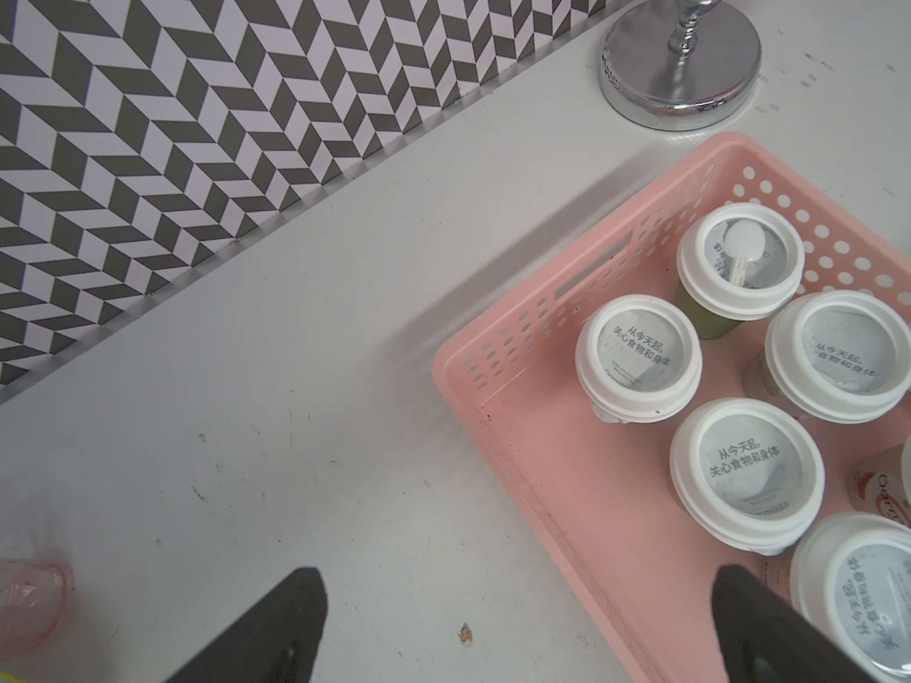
To grasp the yogurt cup seen at (638, 349), the gripper must open about 6.9 centimeters.
In this image, the depth of the yogurt cup seen at (638, 349) is roughly 24.2 centimeters.
